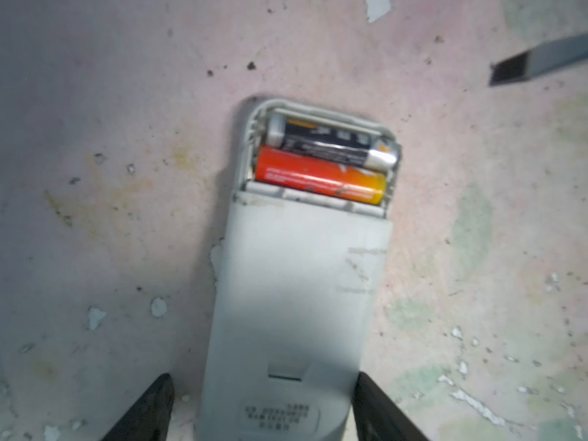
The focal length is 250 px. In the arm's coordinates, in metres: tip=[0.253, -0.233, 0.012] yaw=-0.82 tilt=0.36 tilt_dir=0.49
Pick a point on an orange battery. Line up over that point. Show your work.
Orange battery: at (285, 169)
Spot straight below the gripper: (258, 384)
Error right in the picture ~ 0.008 m
Error up in the picture ~ 0.073 m
Picture right, in the arm's axes = (cos(yaw), sin(yaw)) = (cos(-0.82), sin(-0.82)) = (0.682, -0.731)
Picture up, in the arm's axes = (-sin(yaw), cos(yaw)) = (0.731, 0.682)
Move = error right * picture right + error up * picture up = 0.008 * (0.682, -0.731) + 0.073 * (0.731, 0.682) = (0.059, 0.044) m
Target = tip + move = (0.253, -0.233) + (0.059, 0.044) = (0.312, -0.189) m
Distance to move = sqrt(0.059**2 + 0.044**2) = 0.074 m
Lined up already (within 0.02 m)? 0.074 >= 0.02, so no
